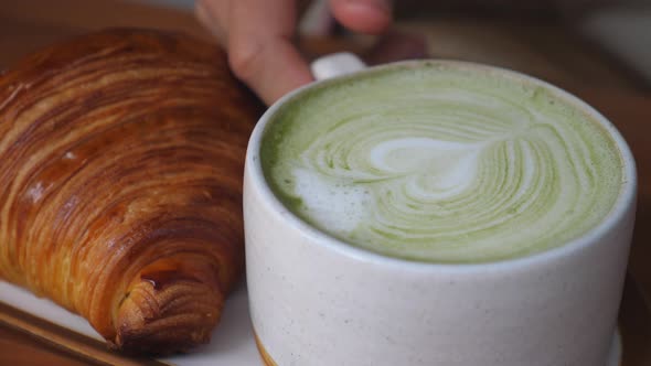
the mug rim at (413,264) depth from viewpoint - 27.4 centimeters
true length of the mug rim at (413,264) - 9.3 centimeters
